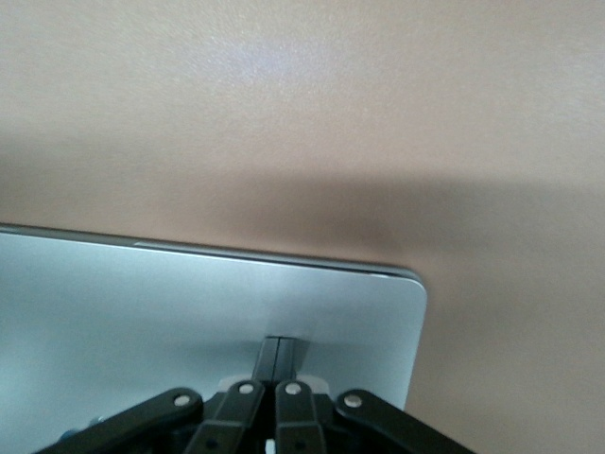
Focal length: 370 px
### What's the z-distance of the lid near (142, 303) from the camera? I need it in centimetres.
16.2

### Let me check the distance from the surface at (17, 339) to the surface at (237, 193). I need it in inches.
4.9

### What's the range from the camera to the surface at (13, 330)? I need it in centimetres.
16.9

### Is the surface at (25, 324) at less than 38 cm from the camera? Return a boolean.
True

